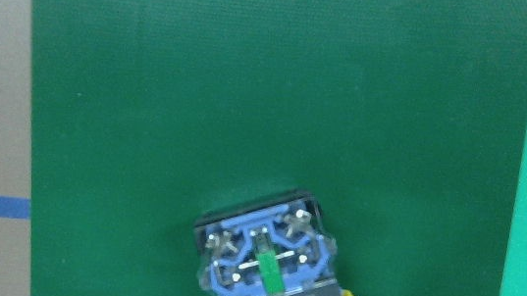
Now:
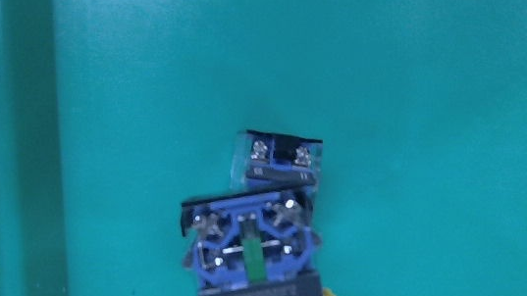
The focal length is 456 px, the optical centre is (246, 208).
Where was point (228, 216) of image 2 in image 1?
moved
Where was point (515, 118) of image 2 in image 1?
out of view
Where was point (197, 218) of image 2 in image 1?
moved
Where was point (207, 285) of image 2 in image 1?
moved
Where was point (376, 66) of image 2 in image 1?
out of view
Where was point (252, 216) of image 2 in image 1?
moved
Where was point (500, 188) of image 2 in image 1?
out of view
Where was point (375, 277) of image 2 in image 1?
out of view
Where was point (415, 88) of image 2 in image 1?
out of view
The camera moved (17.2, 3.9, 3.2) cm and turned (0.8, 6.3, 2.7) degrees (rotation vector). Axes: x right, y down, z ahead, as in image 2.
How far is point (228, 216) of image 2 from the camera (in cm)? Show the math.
Match in image 1: it moved, so can't triangulate
Depth by eye ~ 13.2 cm
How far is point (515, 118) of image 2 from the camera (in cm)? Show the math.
Match in image 1: out of view, so can't triangulate
Depth by eye ~ 21.4 cm
